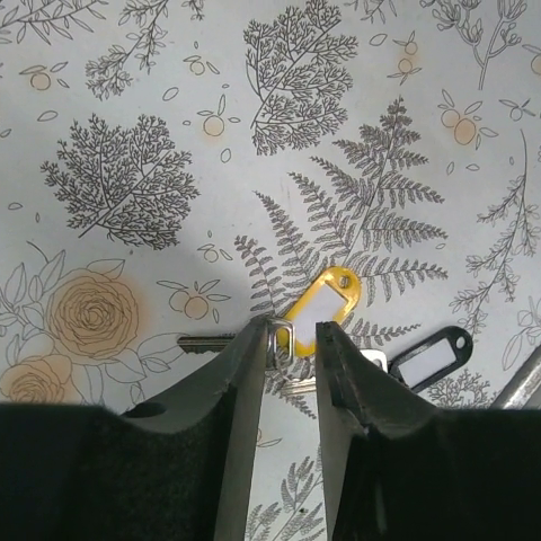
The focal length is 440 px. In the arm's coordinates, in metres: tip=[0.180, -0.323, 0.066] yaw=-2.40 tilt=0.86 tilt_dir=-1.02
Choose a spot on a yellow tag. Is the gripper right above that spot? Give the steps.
Yellow tag: at (333, 295)
Going straight down, the gripper lands at: (264, 312)
Gap right in the image ≈ 0.032 m
Gap up in the image ≈ 0.008 m
Image right, in the arm's axes = (cos(yaw), sin(yaw)) = (cos(-2.40), sin(-2.40)) = (-0.737, -0.675)
Image up, in the arm's axes = (-sin(yaw), cos(yaw)) = (0.675, -0.737)
Move = gap right × image right + gap up × image up = 0.032 × (-0.737, -0.675) + 0.008 × (0.675, -0.737) = (-0.018, -0.027) m
New position = tip + move = (0.180, -0.323) + (-0.018, -0.027) = (0.162, -0.350) m
Distance to move = √((-0.018)² + (-0.027)²) = 0.032 m
Lined up (within 0.02 m)? 0.032 ≥ 0.02, so no
